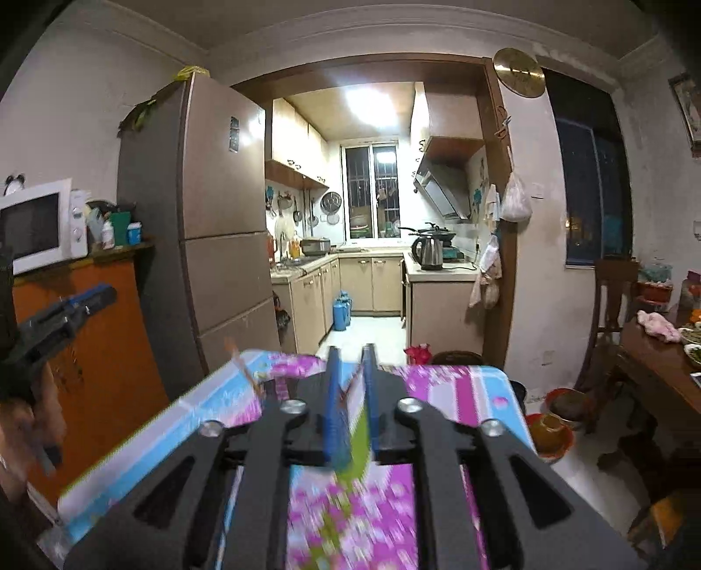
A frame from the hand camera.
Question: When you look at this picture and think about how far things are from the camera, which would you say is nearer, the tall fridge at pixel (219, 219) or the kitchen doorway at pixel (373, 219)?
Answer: That's the tall fridge.

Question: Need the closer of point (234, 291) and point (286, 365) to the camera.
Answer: Pretty sure it's point (286, 365).

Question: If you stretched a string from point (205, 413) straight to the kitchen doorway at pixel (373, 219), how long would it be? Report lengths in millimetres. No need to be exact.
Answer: Roughly 3384 mm.

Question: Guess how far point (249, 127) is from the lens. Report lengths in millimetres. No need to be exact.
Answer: Around 1078 mm.

